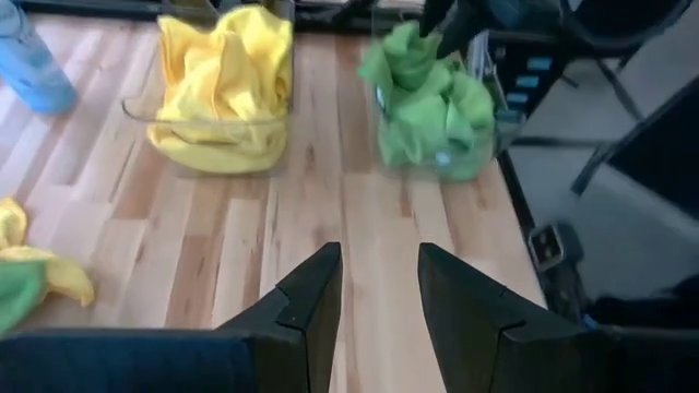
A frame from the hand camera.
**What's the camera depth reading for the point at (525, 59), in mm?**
680 mm

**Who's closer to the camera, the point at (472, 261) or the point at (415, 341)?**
the point at (415, 341)

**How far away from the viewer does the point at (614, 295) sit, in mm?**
1405 mm

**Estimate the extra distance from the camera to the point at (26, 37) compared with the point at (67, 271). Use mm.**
63 mm

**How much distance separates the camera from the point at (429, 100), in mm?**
423 mm

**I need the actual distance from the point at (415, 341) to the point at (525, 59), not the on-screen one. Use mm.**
591 mm

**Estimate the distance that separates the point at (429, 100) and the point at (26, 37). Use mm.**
463 mm

